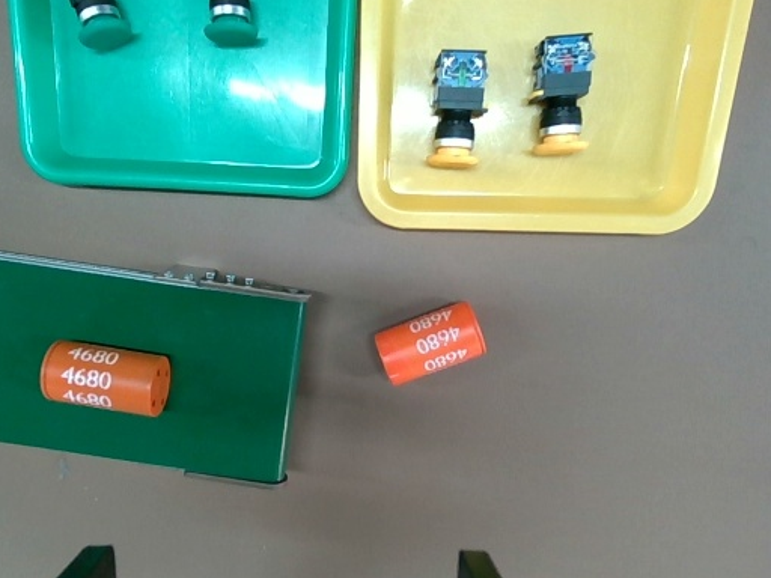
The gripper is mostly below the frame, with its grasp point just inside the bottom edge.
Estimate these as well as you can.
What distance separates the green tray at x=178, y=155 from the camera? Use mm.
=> ~464mm
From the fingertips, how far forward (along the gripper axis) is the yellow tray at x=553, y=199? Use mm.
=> ~311mm
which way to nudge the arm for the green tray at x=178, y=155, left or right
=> left
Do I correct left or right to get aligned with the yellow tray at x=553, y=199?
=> right
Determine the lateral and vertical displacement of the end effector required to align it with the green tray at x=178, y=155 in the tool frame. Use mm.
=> left by 108mm; up by 181mm
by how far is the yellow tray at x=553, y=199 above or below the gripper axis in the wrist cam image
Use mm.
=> up by 146mm
